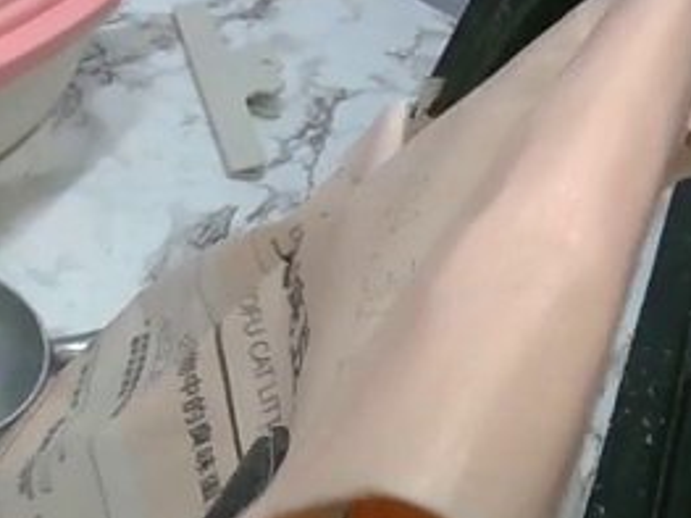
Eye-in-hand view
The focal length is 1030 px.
I'd like the distance from the camera to pixel x=143, y=135. [millimeters]

It's 526 mm away.

I need the actual distance from pixel x=153, y=148 to pixel x=673, y=374, not the on-screen one. [millimeters]

I get 288 mm.

Camera distance of pixel x=621, y=424? [millimeters]

About 484 mm.

Range to pixel x=74, y=259? [millimeters]

Maybe 447 mm.

Can you tell how far pixel x=442, y=88 is from the camera? [millimeters]

Roughly 250 mm from the viewpoint.

Depth to pixel x=673, y=374, please. [millimeters]

About 526 mm from the camera.

Along the viewing direction, how far away is pixel x=153, y=148? [millimeters]

About 519 mm from the camera.

Depth estimate for pixel x=277, y=38, please. [millimeters]

Maybe 638 mm.

